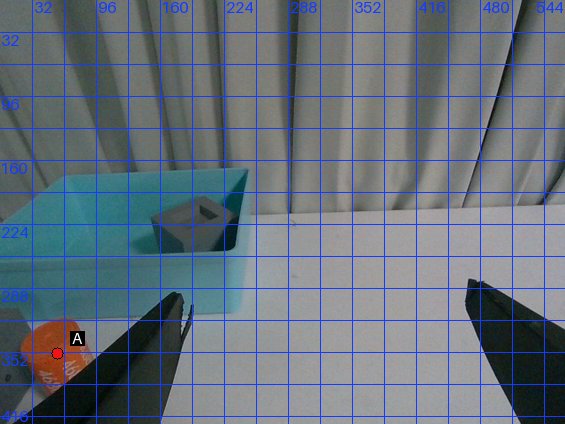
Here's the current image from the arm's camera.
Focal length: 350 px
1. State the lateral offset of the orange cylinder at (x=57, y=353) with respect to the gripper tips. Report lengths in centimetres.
Left: 20.6 cm.
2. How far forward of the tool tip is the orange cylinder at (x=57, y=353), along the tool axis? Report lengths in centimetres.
12.7 cm.
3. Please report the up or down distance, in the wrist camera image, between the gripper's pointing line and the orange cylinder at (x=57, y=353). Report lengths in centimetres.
Down: 18.8 cm.
